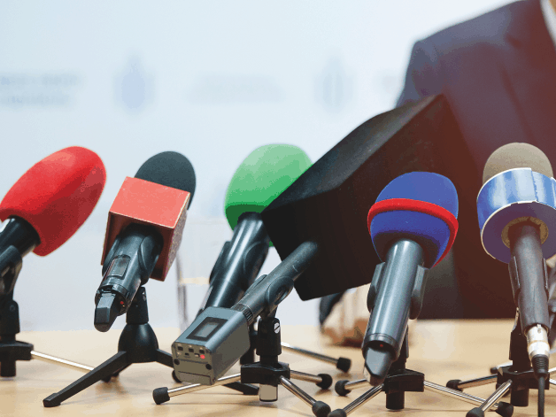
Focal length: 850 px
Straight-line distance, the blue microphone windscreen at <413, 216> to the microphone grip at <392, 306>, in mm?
86
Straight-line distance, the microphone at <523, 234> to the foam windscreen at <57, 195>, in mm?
472
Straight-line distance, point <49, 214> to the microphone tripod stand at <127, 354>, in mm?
165
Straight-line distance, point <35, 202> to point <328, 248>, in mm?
307
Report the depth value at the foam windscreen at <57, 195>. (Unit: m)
0.874
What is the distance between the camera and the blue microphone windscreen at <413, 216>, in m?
0.699
